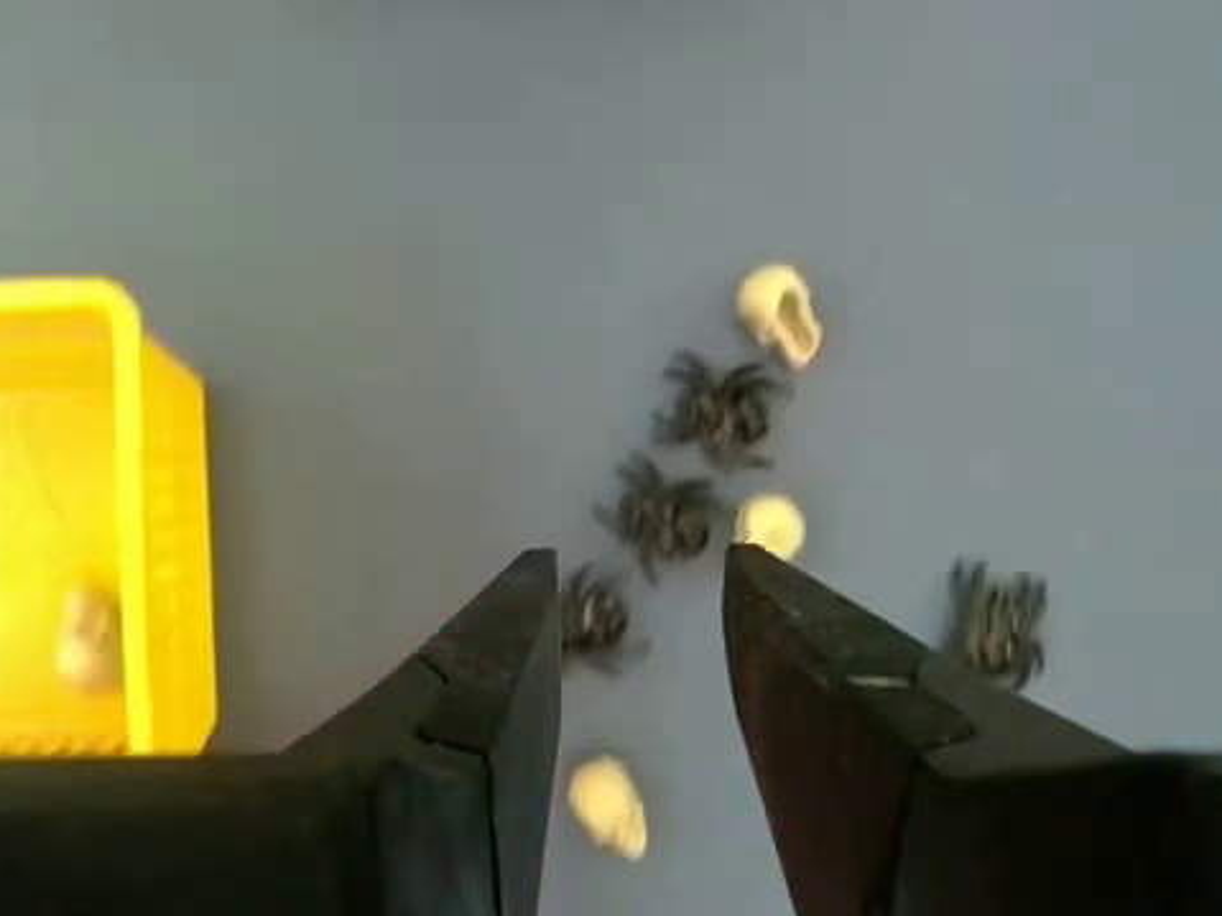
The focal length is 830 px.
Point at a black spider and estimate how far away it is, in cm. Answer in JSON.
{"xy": [667, 509], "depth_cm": 20.7}
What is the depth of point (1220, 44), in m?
0.205
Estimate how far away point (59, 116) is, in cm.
21.9
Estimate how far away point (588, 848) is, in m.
0.206
